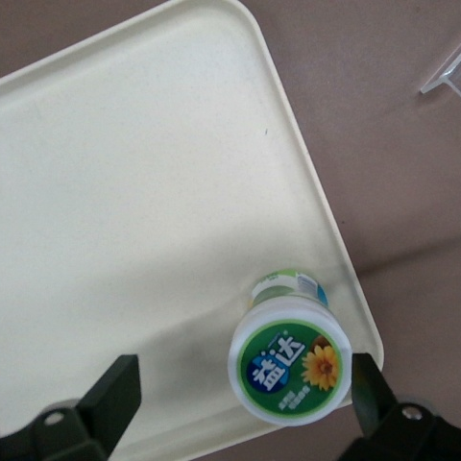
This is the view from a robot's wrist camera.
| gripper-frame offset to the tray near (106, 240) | 0.10 m left, then 0.04 m up, then 0.09 m forward |
